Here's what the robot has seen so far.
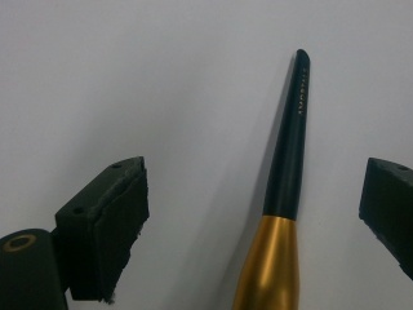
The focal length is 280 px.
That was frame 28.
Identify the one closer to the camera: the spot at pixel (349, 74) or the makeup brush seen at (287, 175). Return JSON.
{"value": "makeup brush seen at (287, 175)"}
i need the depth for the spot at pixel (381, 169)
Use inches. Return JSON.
{"value_in": 3.3}
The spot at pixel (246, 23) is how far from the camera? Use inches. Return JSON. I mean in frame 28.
{"value_in": 7.0}
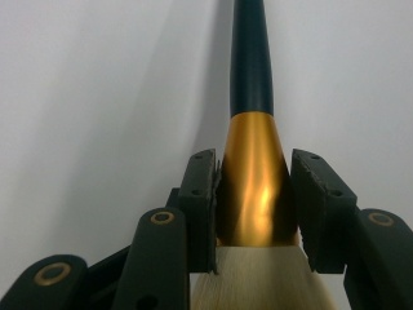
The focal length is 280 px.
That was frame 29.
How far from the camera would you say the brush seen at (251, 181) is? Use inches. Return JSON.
{"value_in": 3.1}
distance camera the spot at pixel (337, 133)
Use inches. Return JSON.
{"value_in": 5.6}
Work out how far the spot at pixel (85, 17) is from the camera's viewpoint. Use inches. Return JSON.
{"value_in": 6.1}
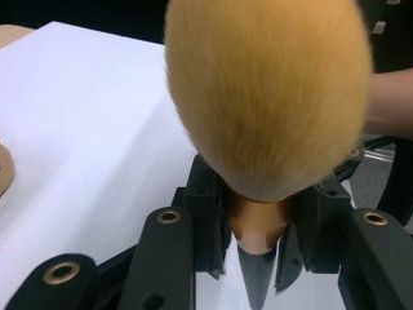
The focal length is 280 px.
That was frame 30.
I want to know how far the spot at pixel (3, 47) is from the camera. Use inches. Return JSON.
{"value_in": 17.1}
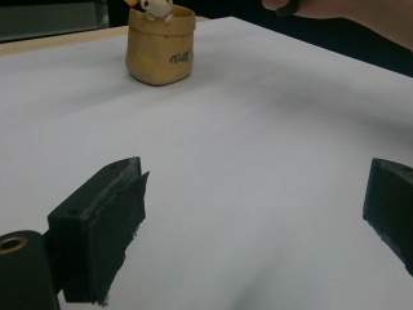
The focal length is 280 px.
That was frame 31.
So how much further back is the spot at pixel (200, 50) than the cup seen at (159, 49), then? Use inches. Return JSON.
{"value_in": 5.5}
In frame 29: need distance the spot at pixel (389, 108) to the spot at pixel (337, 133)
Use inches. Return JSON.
{"value_in": 1.3}
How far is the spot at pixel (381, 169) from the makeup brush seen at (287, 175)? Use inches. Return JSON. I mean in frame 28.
{"value_in": 2.2}
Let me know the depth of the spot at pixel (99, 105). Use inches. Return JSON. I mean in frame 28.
{"value_in": 6.7}
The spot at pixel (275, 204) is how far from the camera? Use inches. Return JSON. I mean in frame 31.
{"value_in": 8.6}
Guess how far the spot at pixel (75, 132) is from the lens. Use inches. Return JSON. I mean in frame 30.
{"value_in": 12.6}
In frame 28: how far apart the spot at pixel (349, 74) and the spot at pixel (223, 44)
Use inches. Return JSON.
{"value_in": 3.1}
